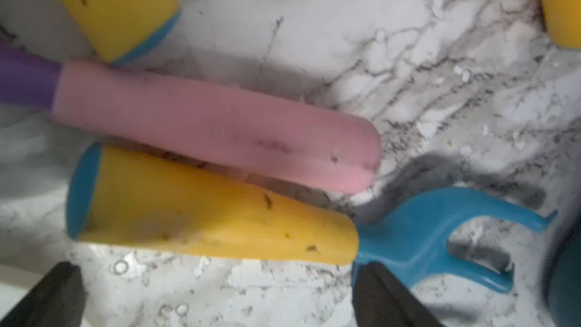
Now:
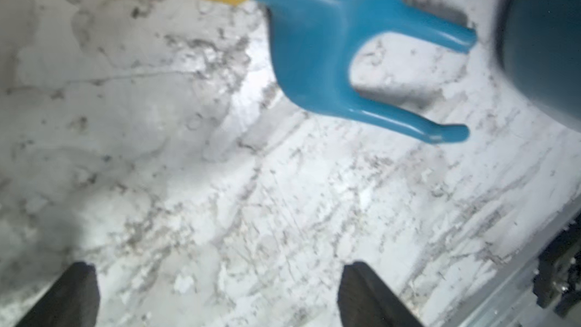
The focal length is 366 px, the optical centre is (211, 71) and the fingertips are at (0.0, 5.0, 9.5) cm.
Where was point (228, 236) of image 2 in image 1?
out of view
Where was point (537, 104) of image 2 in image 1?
out of view
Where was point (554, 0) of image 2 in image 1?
out of view
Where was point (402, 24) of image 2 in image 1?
[458, 271]
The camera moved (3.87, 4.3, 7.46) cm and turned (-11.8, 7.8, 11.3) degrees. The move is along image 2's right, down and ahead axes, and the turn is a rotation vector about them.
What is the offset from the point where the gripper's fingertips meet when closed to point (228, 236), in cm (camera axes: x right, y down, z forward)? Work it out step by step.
In image 1: out of view, so can't triangulate
Estimated depth ≈ 12.3 cm
Right of the camera ≈ 0.6 cm
Down from the camera ≈ 5.2 cm
From the fingertips = (right, down, depth) - fingertips = (0.6, 5.2, 12.3) - (0.0, 5.0, 9.5) = (0.6, 0.2, 2.8) cm
If I closed now, would that point be between the fingertips? no
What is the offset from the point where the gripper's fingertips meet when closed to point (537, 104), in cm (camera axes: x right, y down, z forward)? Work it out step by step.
In image 1: out of view, so can't triangulate
Estimated depth ≈ 16.0 cm
Right of the camera ≈ 14.2 cm
Down from the camera ≈ 1.3 cm
From the fingertips = (right, down, depth) - fingertips = (14.2, 1.3, 16.0) - (0.0, 5.0, 9.5) = (14.2, -3.7, 6.5) cm
If I closed now, would that point be between the fingertips? no
